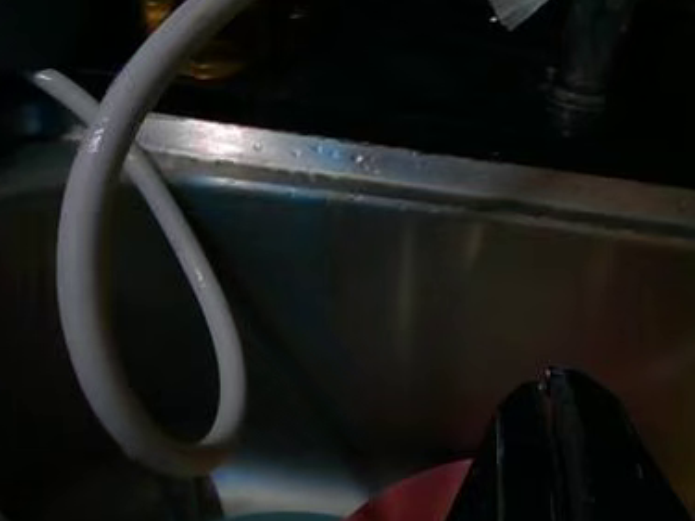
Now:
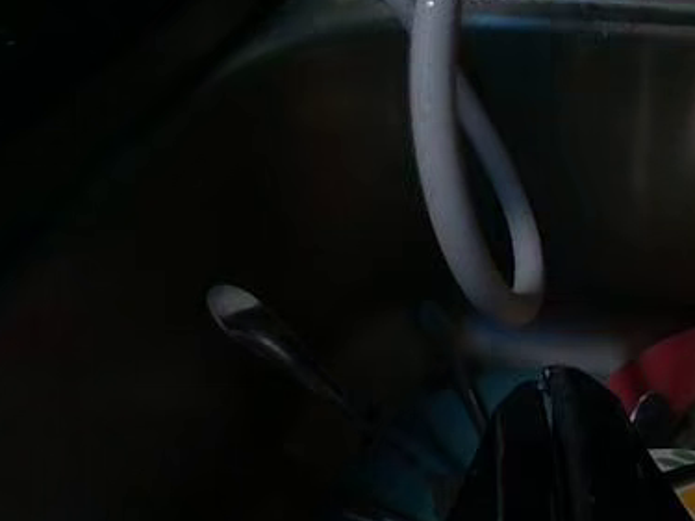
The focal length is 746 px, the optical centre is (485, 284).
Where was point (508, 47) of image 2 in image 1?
[240, 207]
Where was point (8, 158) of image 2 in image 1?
out of view
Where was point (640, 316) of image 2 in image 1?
[380, 458]
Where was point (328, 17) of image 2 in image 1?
[57, 170]
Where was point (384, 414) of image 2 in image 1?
out of view
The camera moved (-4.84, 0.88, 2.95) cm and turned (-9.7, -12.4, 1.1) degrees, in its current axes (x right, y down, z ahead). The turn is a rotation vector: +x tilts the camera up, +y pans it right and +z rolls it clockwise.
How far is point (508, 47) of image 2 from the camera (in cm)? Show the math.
Match in image 1: (240, 207)
Lens distortion: small
Corrected for the turn = (240, 207) rotated by (9.7, 12.4, -1.1) degrees = (402, 85)
Disparity in x = 402 - 508 = -106 px
Pixels from centre = 402 - 485 = -83 px
Depth = (focal length × move right - pixels from centre × move ahead) / disparity = (746 × (-4.84) - (-83) × 2.95) / (-106) = (-3610.64 - (-244.85)) / (-106) = -3365.79 / (-106) = 31.8 cm
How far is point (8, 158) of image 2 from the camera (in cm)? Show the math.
Match in image 1: out of view, so can't triangulate
Estimated depth ≈ 20.3 cm
